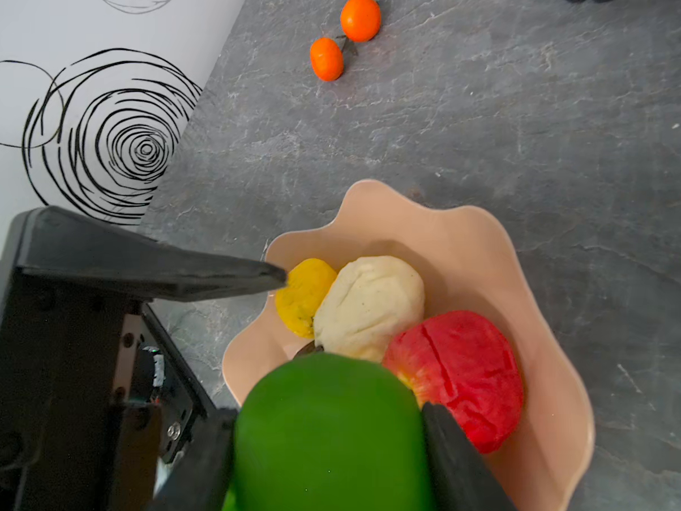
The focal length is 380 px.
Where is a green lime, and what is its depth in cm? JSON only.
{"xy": [329, 447], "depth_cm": 7.9}
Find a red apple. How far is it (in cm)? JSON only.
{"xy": [450, 357], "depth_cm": 19.0}
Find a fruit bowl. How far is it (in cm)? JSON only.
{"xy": [454, 244], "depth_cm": 24.7}
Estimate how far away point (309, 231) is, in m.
0.317
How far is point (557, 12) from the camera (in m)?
0.299
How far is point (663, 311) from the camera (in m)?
0.208
